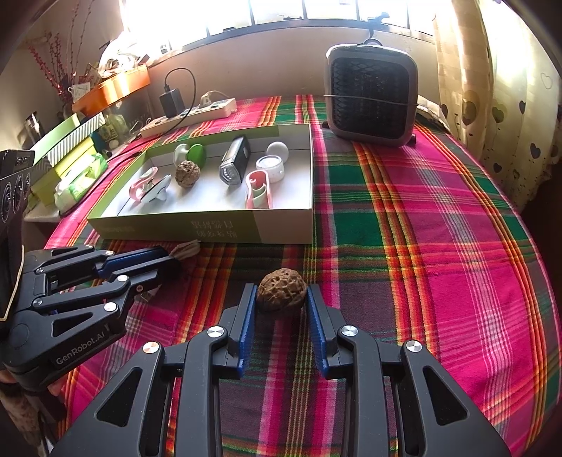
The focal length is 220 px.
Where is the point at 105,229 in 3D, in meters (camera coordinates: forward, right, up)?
(0.177, -0.185, 0.007)

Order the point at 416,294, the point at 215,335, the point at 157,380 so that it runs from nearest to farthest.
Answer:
the point at 157,380
the point at 215,335
the point at 416,294

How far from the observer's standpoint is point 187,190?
0.742 ft

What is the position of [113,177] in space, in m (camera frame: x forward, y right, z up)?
(0.311, -0.313, 0.110)

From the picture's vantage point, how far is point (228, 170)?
0.20 metres

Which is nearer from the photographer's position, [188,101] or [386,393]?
[386,393]

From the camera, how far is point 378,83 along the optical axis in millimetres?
181

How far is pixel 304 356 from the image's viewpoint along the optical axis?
0.11 metres

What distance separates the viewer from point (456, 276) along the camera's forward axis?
121 millimetres

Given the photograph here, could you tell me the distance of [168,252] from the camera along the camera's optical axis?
157 millimetres

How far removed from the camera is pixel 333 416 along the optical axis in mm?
83

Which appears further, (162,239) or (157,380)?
(162,239)

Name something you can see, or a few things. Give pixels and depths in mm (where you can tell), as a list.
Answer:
- cable (186, 249)
- brown walnut (281, 294): 106 mm

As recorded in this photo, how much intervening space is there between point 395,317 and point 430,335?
2.9 centimetres

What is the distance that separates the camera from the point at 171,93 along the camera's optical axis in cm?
37.6

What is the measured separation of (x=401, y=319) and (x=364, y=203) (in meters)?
0.10

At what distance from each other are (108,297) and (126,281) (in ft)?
0.06

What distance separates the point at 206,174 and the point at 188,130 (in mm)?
233
